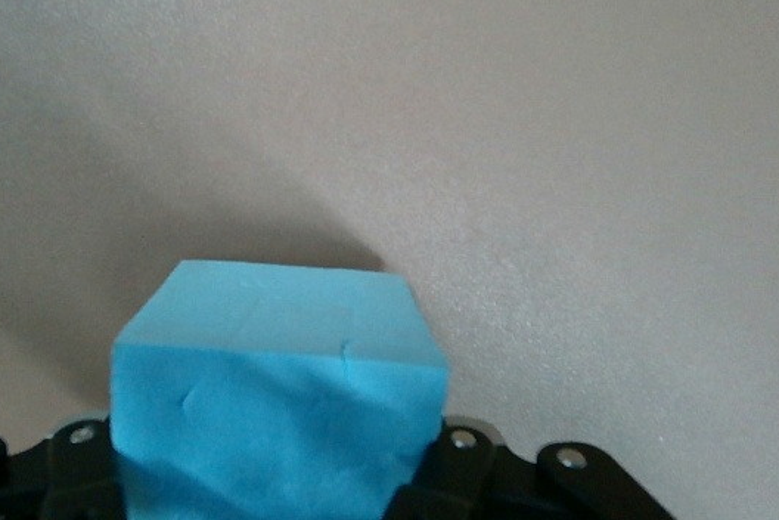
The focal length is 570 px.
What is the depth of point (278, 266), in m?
0.151
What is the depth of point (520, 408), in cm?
17.7
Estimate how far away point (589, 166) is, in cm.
17.0
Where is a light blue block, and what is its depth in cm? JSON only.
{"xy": [279, 390], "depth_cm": 10.3}
